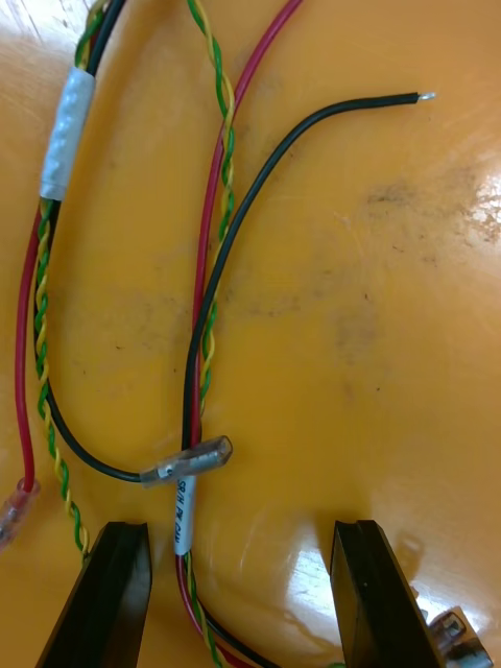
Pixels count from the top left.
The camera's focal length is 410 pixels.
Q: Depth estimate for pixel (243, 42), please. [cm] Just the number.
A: 7.7
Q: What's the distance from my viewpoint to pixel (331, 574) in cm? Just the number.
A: 9.9
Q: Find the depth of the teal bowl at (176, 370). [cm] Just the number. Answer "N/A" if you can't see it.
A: N/A
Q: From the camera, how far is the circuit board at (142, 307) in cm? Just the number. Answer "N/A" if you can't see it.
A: N/A
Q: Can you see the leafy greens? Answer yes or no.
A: No
